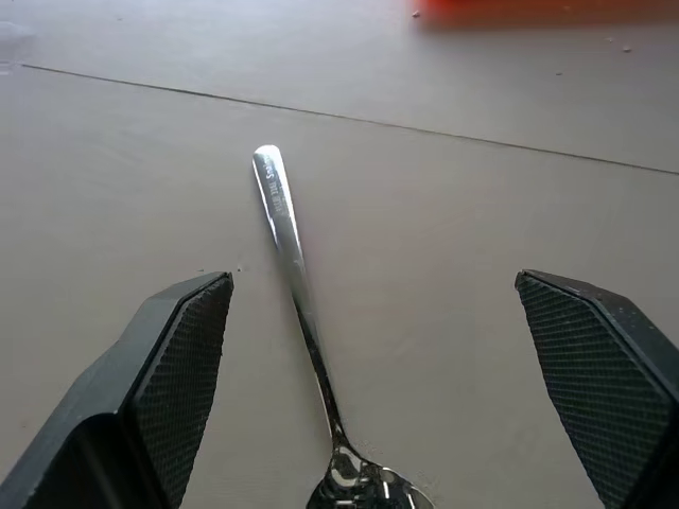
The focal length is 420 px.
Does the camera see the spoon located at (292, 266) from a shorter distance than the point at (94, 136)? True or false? true
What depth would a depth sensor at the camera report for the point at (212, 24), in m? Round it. around 0.26 m
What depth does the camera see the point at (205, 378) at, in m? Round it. around 0.08 m
